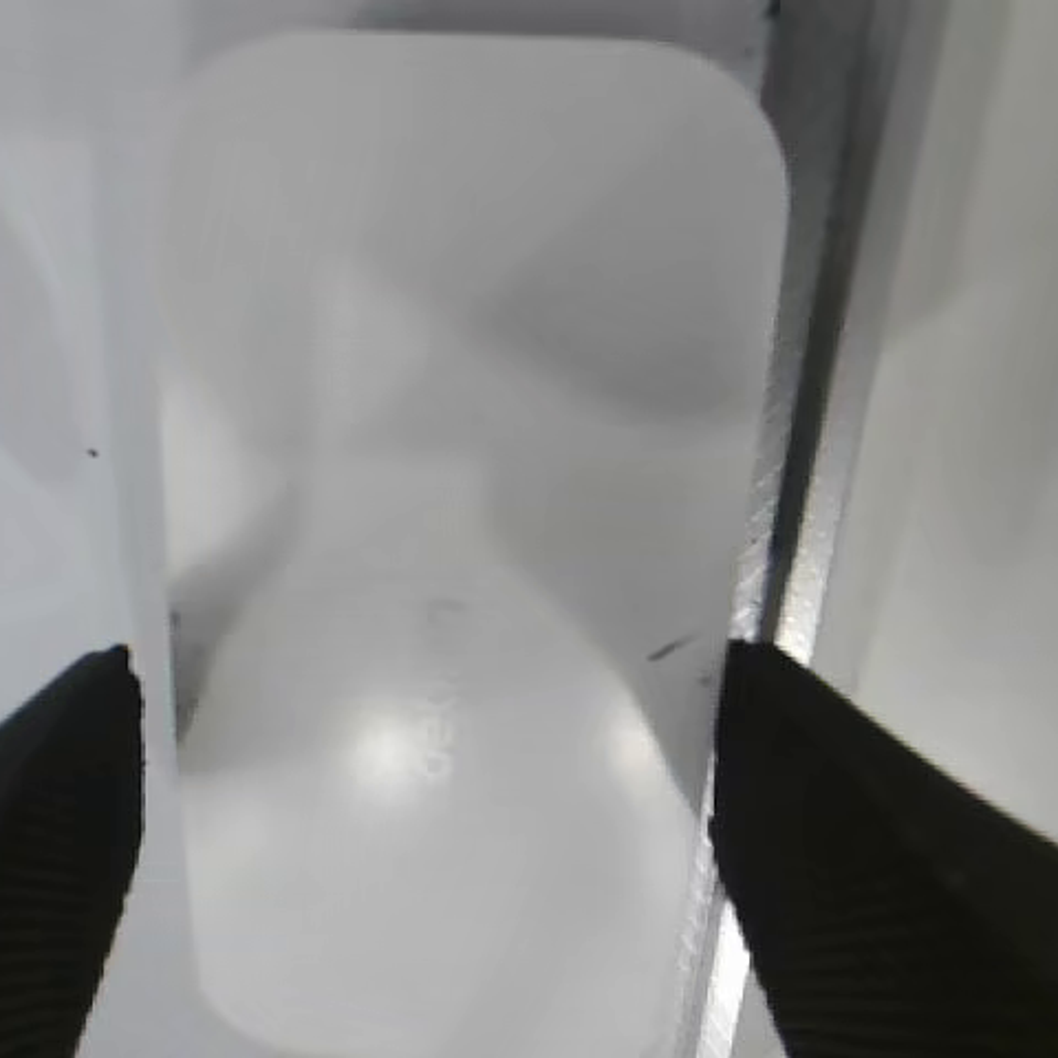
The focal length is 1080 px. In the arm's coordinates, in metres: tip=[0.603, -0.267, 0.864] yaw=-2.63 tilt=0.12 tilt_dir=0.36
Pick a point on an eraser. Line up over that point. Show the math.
Eraser: at (461, 552)
Going straight down, the gripper lands at: (422, 715)
Offset right in the picture ≈ 0.004 m
Offset up in the picture ≈ 0.023 m
Picture right, in the arm's axes = (cos(yaw), sin(yaw)) = (cos(-2.63), sin(-2.63)) = (-0.872, -0.490)
Picture up, in the arm's axes = (-sin(yaw), cos(yaw)) = (0.490, -0.872)
Move = offset right * picture right + offset up * picture up = 0.004 * (-0.872, -0.490) + 0.023 * (0.490, -0.872) = (0.008, -0.022) m
Goal = tip + move = (0.603, -0.267) + (0.008, -0.022) = (0.611, -0.289) m
Distance to move = sqrt(0.008^2 + (-0.022)^2) = 0.023 m
Lined up already (within 0.02 m)? 0.023 >= 0.02, so no
